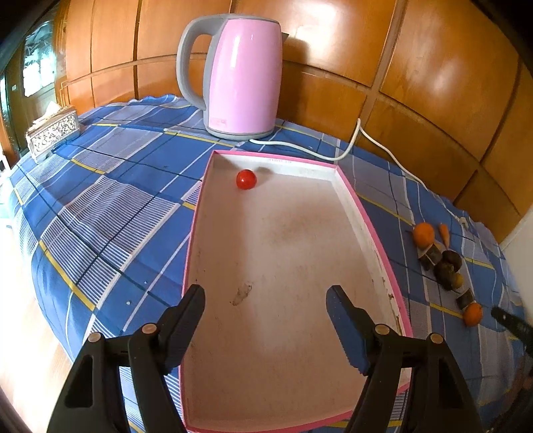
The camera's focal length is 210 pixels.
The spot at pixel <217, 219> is 0.0 cm above the table.
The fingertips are 4.7 cm off the table.
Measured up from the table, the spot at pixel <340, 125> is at 3.8 cm.
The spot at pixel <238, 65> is 14.5 cm above the table.
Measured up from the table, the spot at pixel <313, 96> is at 8.9 cm.
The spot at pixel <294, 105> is 5.2 cm above the table.
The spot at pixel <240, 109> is 6.5 cm above the table.
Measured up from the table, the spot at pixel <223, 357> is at 0.0 cm.
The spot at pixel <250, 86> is 10.9 cm above the table.
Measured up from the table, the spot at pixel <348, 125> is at 4.7 cm.
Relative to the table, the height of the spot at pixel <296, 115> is 2.6 cm.
